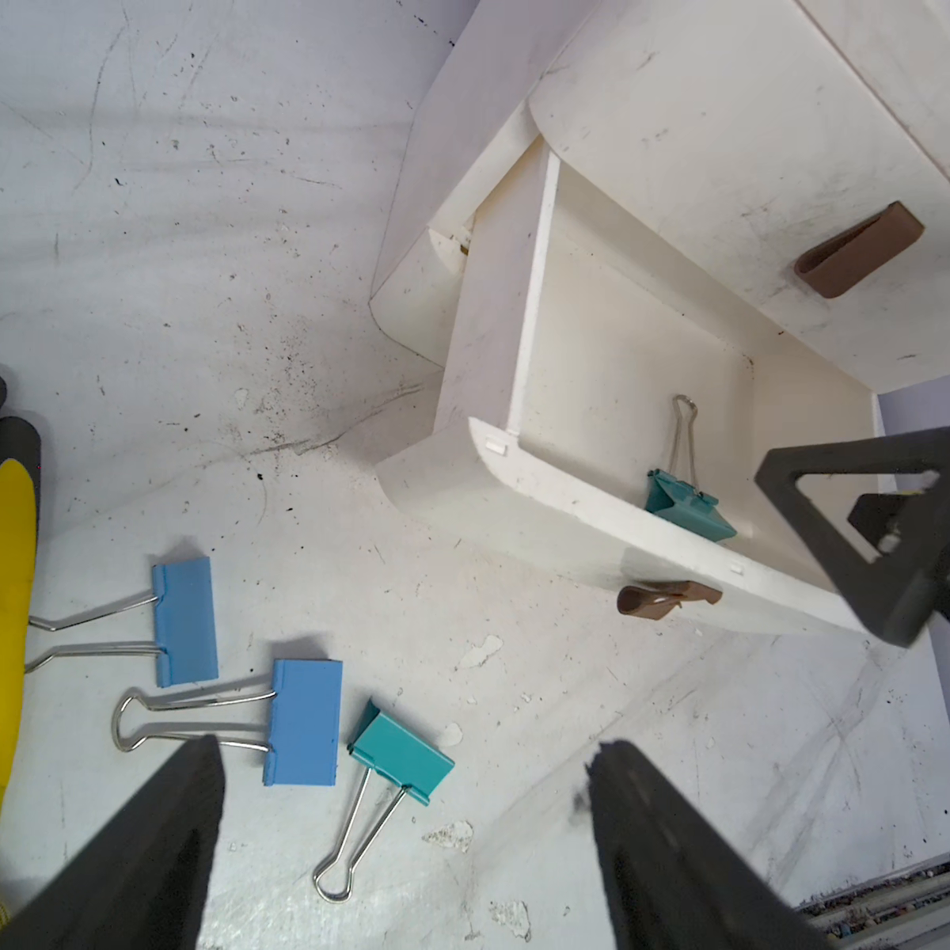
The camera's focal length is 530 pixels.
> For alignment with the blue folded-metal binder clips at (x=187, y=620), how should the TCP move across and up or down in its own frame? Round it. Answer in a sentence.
Move the gripper 0.10 metres to the left and 0.08 metres down.
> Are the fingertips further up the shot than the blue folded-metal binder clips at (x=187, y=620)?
No.
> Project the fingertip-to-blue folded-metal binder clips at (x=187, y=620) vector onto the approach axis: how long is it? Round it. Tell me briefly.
0.12 metres in the pointing direction.
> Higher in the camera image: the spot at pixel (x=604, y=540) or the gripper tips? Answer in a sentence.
The spot at pixel (x=604, y=540) is higher in the camera image.
